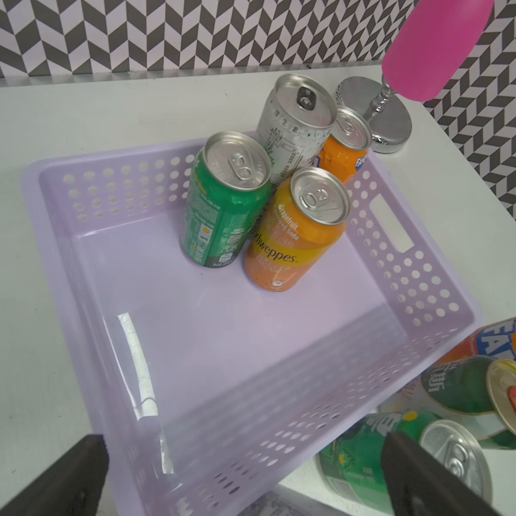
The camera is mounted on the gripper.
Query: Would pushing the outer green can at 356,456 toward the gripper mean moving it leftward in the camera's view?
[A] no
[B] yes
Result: B
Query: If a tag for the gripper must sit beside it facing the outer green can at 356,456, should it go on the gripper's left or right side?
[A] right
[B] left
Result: A
